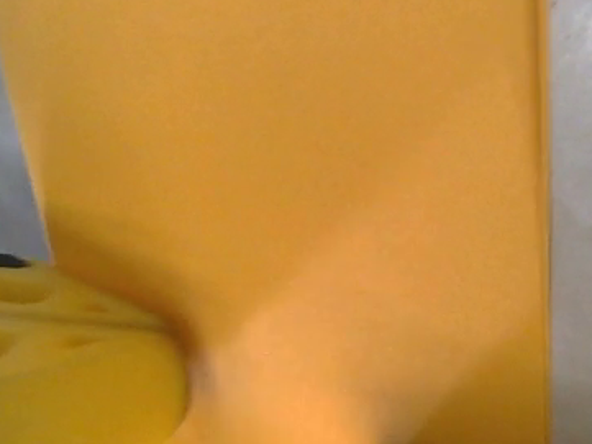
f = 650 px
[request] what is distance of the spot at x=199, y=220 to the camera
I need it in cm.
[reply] 10.3 centimeters
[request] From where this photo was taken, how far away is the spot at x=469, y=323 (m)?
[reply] 0.075 meters
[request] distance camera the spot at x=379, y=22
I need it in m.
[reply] 0.074 meters
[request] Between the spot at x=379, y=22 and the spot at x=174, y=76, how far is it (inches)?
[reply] 1.5 inches
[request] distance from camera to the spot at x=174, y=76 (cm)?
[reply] 9.9 centimeters
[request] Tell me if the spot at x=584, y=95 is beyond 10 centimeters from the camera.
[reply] No
